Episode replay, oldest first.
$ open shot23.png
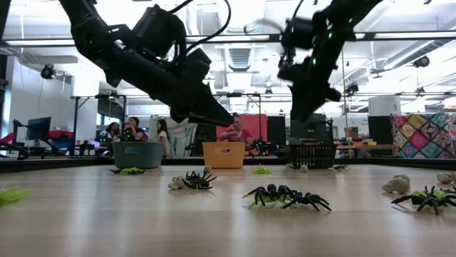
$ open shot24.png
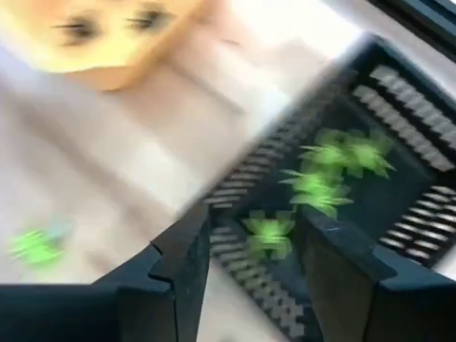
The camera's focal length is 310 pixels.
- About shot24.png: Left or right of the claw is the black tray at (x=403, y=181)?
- right
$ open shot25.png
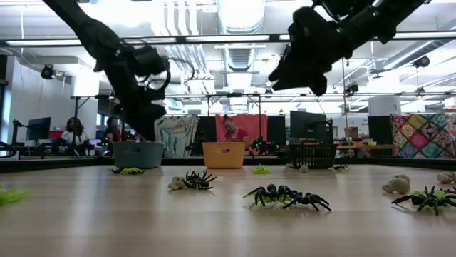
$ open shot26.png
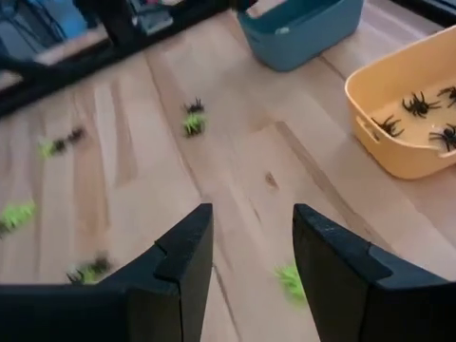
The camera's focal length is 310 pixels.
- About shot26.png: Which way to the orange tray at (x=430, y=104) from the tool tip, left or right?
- right
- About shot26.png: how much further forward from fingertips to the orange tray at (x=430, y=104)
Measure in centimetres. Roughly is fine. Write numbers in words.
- twenty-one centimetres
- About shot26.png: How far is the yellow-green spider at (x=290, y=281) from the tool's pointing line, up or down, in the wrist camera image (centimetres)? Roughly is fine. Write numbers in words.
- down: eleven centimetres
